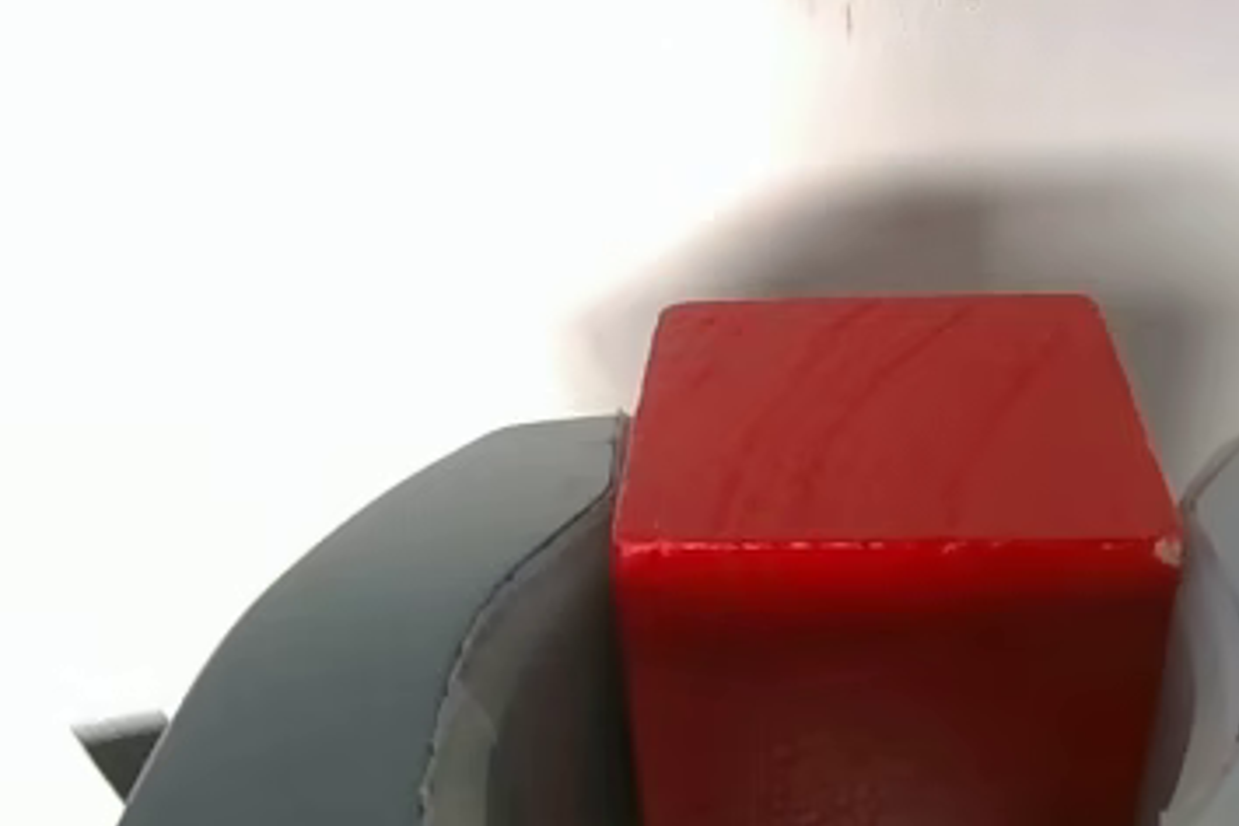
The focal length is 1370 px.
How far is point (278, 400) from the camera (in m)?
0.204
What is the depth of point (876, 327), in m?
0.120
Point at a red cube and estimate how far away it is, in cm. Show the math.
Pixel: (897, 589)
Endpoints: (614, 607), (1174, 607)
Span in the image = 1174 - 614 = 560 px
Physical span ≈ 3.9 cm
Distance from the camera = focal length × physical span / span in the image = 1370 × 3.9 / 560 = 9.5 cm
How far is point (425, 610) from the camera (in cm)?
9.5
